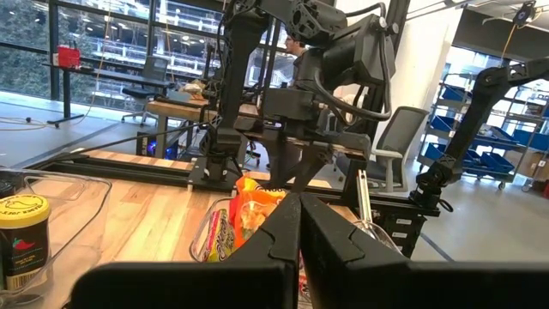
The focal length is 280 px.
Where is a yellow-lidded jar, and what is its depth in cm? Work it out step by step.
Location: (23, 207)
Opposite edges: (25, 194), (25, 283)
Size in the image = 283 - 194 = 89 px
True size ≈ 9.7 cm
Depth = focal length * true size / size in the image = 280 * 9.7 / 89 = 30.5 cm
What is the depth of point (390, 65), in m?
0.350
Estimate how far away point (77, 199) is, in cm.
53.7
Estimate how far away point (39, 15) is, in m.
3.811
